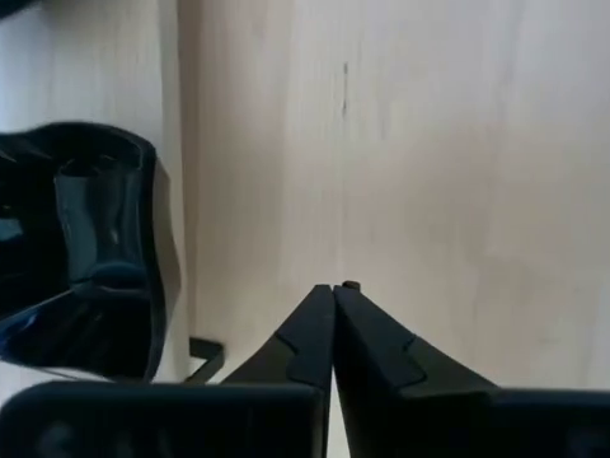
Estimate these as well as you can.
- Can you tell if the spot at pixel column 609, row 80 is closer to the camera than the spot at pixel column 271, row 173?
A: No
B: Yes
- B: Yes
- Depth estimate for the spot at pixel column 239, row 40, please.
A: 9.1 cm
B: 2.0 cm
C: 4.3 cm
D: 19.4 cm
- D: 19.4 cm
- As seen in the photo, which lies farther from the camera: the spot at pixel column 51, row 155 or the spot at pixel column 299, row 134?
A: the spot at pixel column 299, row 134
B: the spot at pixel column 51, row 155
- A: the spot at pixel column 299, row 134
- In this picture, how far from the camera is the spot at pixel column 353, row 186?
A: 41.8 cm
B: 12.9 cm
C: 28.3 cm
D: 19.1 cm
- D: 19.1 cm
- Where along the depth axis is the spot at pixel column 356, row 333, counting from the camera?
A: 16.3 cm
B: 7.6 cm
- B: 7.6 cm
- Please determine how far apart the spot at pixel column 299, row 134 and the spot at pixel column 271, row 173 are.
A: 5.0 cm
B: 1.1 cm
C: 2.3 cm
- C: 2.3 cm
